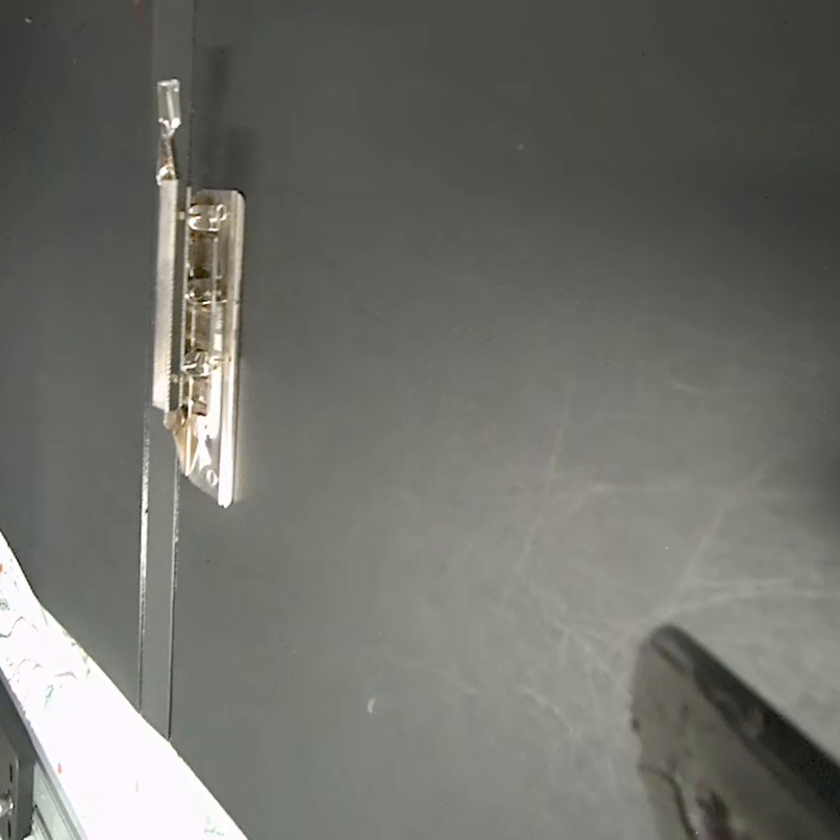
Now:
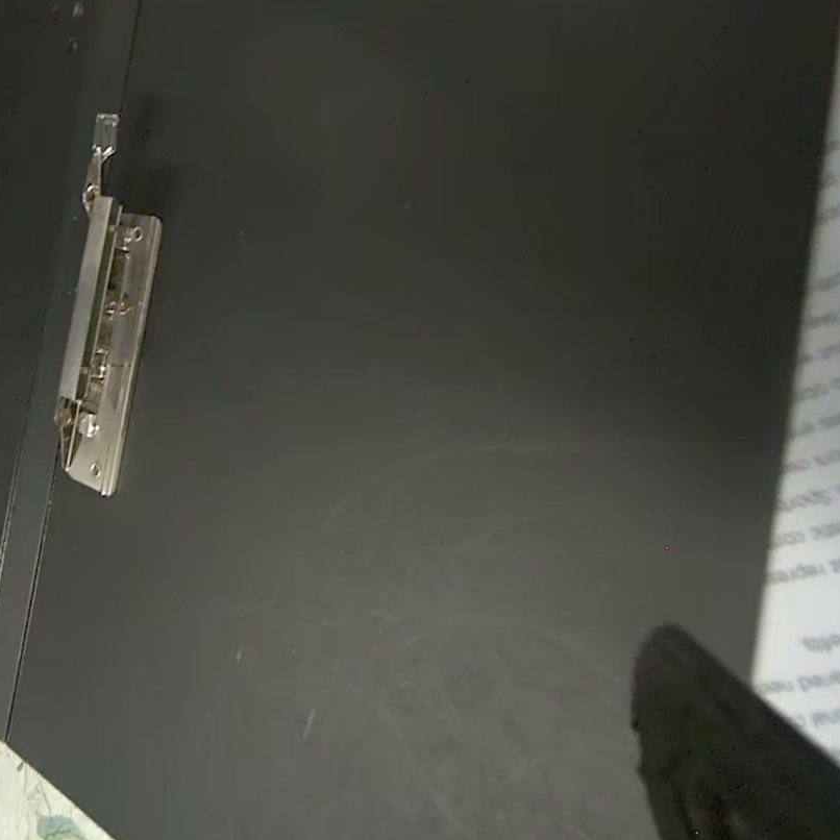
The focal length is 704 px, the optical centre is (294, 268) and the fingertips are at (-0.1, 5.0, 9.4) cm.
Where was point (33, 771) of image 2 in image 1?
[192, 772]
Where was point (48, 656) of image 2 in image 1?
[192, 663]
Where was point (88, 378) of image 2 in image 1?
[188, 380]
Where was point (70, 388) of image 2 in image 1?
[162, 396]
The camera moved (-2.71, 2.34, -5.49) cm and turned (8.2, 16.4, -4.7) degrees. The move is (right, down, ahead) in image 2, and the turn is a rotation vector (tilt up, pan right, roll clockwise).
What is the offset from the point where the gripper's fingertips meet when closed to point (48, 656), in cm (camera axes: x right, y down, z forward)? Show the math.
Same point in image 1: (192, 663)
Lens distortion: small
With the camera's turn undone = (192, 663) rotated by (-8.2, -16.4, 4.7) degrees = (-98, 839)
Disparity in y = 839 - 656 = 183 px
Pixels from centre = 839 - 268 = 571 px
Depth = (focal length * move down - pixels from centre * move ahead) / disparity = (704 * 2.34 - 571 * (-5.49)) / 183 = (1647.36 - (-3134.79)) / 183 = 4782.15 / 183 = 26.1 cm
Right of the camera ~ -9.1 cm
Down from the camera ~ 13.5 cm
From the fingertips = (right, down, depth) - fingertips = (-9.1, 13.5, 26.1) - (-0.1, 5.0, 9.4) = (-9.0, 8.5, 16.7) cm
Is that point where the fingertips would close? no
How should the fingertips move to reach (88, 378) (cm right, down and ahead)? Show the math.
Same point in image 1: (188, 380)
Lens distortion: small
With the camera's turn undone = (188, 380) rotated by (-8.2, -16.4, 4.7) degrees = (-57, 484)
Disparity in x = -57 - 88 = -145 px
Pixels from centre = -57 - 294 = -351 px
Depth = (focal length * move right - pixels from centre * move ahead) / disparity = (704 * (-2.71) - (-351) * (-5.49)) / (-145) = (-1907.84 - 1926.99) / (-145) = -3834.83 / (-145) = 26.4 cm
Right of the camera ~ -7.7 cm
Down from the camera ~ 3.9 cm
From the fingertips = (right, down, depth) - fingertips = (-7.7, 3.9, 26.4) - (-0.1, 5.0, 9.4) = (-7.6, -1.1, 17.0) cm
Is that point where the fingertips would close? no
